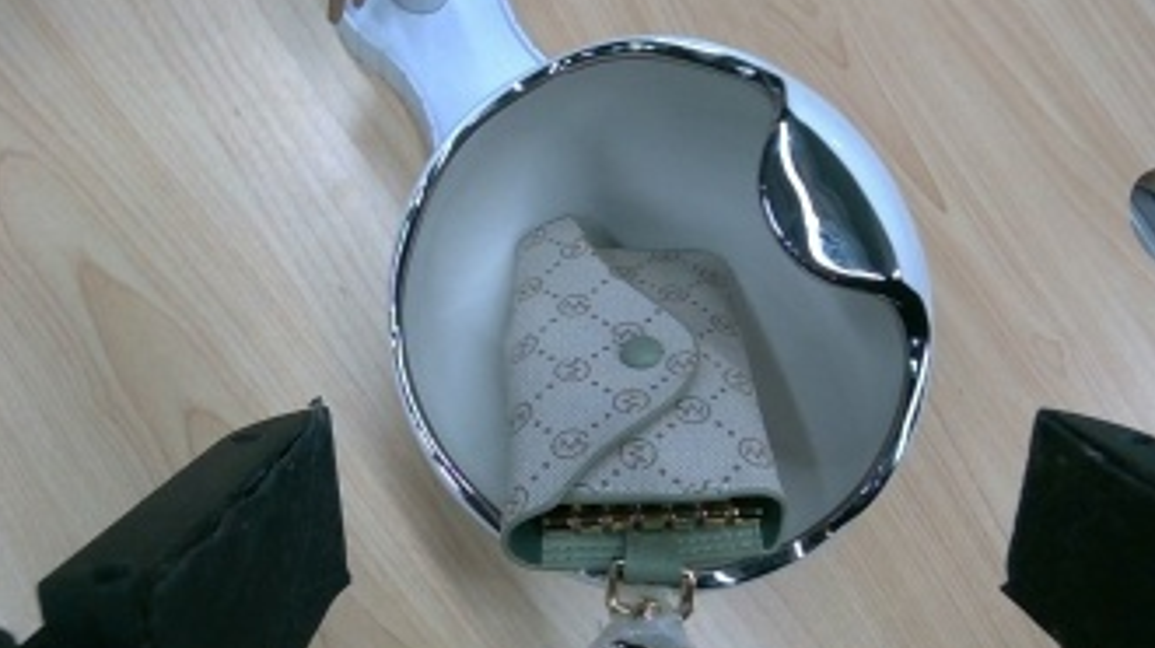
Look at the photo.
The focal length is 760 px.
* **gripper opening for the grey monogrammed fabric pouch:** 6.0 cm.
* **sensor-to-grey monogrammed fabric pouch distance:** 16.5 cm.
